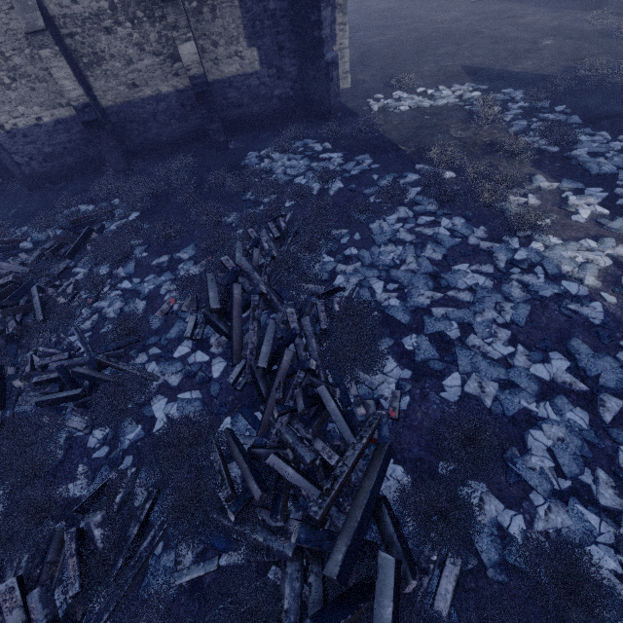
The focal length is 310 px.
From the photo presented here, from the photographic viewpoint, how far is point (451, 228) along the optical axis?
824cm

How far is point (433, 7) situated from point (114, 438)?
3587 cm

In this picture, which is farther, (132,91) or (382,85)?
(382,85)

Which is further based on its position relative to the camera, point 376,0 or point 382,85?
point 376,0

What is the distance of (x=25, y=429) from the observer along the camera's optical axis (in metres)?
6.08

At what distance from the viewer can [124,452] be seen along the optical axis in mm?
5754

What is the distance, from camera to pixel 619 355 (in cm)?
550

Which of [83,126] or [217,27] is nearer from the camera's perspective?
[217,27]

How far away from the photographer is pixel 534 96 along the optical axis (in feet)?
39.9

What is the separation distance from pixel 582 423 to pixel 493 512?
2095mm

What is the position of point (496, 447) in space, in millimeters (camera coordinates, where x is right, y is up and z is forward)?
(2788, -2042, 4684)

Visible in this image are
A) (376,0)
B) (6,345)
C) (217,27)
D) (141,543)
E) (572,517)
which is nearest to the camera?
(572,517)

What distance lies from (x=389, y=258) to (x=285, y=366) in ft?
12.9

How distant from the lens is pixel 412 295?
22.9 feet

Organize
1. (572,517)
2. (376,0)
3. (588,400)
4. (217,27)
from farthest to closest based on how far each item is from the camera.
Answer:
1. (376,0)
2. (217,27)
3. (588,400)
4. (572,517)

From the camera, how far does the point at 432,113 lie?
42.3 ft

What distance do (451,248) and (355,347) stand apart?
12.7 feet

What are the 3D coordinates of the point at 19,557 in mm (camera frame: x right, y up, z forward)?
(-4490, -3785, 4797)

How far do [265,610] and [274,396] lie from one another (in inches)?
111

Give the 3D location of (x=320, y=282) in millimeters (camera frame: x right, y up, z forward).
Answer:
(217, 675, 7320)

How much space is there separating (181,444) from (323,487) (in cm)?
252

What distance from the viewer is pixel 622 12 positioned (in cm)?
1739

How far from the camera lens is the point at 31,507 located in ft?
17.1
